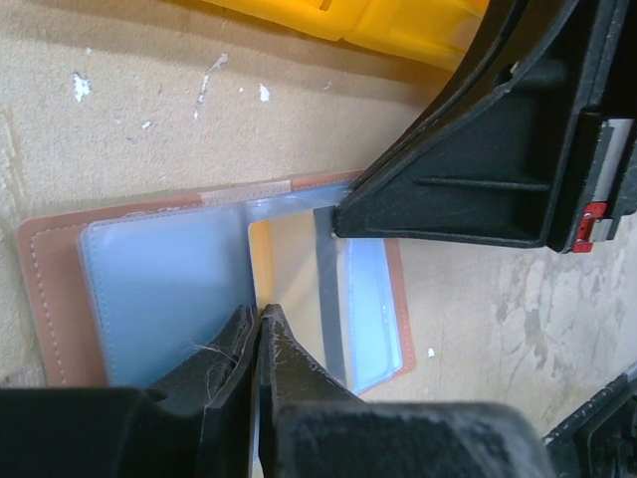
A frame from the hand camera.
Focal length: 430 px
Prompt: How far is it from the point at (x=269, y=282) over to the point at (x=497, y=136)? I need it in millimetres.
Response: 101

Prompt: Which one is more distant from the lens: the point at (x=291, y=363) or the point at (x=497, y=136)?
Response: point at (x=497, y=136)

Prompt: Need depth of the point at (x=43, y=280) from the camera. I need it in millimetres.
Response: 121

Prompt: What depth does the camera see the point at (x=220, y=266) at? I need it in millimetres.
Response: 155

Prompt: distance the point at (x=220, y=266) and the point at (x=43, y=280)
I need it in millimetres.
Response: 58

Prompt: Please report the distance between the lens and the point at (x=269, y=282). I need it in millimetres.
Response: 164

